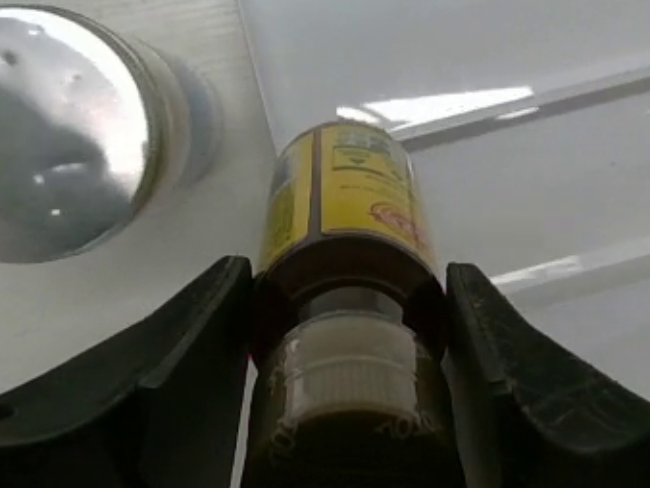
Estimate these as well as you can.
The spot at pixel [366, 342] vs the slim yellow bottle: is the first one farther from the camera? no
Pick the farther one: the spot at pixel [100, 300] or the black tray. I can't answer that: there isn't a black tray in the photo.
